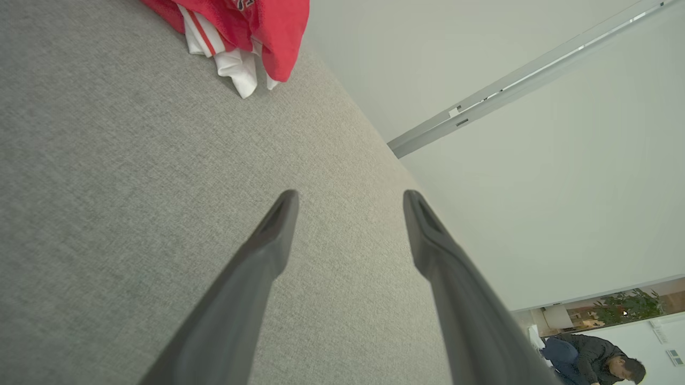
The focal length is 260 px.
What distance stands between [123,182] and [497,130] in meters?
0.868

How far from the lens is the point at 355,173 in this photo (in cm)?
32.4

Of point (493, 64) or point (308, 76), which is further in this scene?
point (493, 64)

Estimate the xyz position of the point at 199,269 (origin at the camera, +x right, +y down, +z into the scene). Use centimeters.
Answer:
(-8.4, 5.0, 15.3)

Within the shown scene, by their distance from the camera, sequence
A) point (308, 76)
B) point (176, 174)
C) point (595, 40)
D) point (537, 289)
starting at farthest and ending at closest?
point (537, 289), point (595, 40), point (308, 76), point (176, 174)

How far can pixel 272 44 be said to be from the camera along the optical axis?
19.7 centimetres

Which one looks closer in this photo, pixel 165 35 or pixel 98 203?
pixel 98 203

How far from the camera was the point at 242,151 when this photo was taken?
20.4cm

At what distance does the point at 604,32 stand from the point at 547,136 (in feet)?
0.916

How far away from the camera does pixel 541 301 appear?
3.979 feet

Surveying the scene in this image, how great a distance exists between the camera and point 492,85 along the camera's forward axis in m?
0.693

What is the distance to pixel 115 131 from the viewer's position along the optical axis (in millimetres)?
144

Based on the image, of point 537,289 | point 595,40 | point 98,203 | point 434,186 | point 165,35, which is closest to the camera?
point 98,203

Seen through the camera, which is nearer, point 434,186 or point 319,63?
point 319,63

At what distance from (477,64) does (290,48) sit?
24.56 inches

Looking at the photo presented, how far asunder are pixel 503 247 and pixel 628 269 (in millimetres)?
551

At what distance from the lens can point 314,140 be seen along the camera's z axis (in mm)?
285

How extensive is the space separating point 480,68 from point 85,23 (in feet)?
2.496

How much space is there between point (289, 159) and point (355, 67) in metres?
0.564

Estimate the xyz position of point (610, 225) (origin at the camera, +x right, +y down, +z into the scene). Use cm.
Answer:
(98.2, 15.2, 91.6)

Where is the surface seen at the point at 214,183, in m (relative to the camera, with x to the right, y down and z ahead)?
(-0.087, -0.001, 0.178)

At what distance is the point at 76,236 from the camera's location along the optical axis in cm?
11.9

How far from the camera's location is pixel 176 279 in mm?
143
